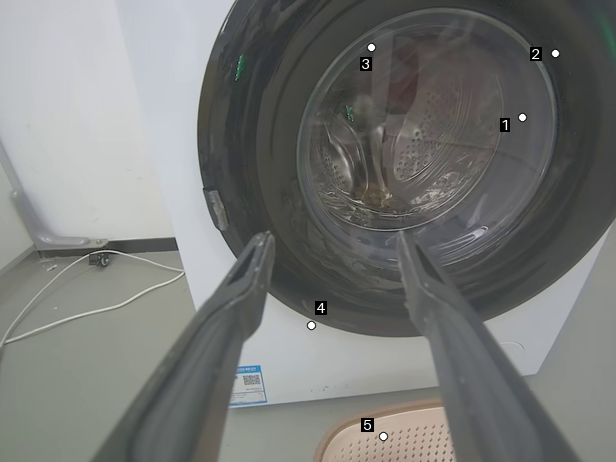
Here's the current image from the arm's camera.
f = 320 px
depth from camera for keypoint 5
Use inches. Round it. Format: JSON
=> {"result_in": 18}
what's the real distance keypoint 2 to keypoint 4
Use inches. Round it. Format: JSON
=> {"result_in": 18}
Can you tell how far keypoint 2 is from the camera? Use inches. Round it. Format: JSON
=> {"result_in": 11}
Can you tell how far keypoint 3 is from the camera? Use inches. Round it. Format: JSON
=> {"result_in": 12}
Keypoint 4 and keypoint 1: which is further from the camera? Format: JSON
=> {"result": "keypoint 4"}
